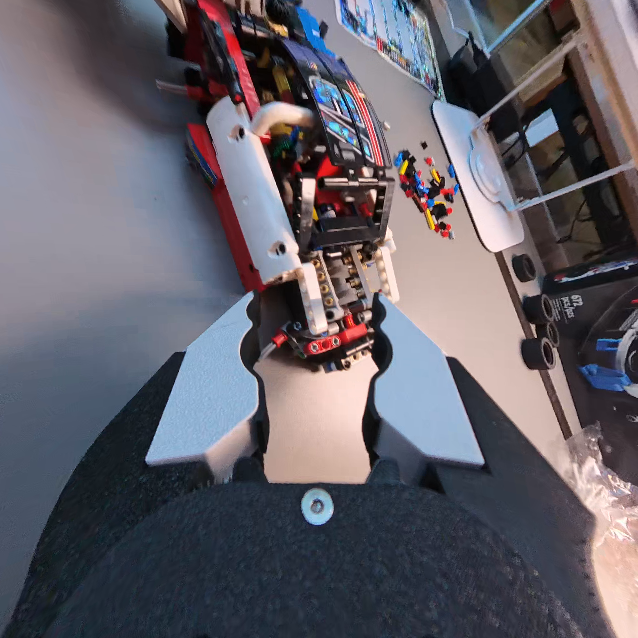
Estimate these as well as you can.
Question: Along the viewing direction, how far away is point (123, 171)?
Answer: 14.5 cm

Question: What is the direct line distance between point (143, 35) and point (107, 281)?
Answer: 16.3 cm

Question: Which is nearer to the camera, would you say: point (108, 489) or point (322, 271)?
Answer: point (108, 489)

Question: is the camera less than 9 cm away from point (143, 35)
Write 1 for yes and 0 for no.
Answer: 0

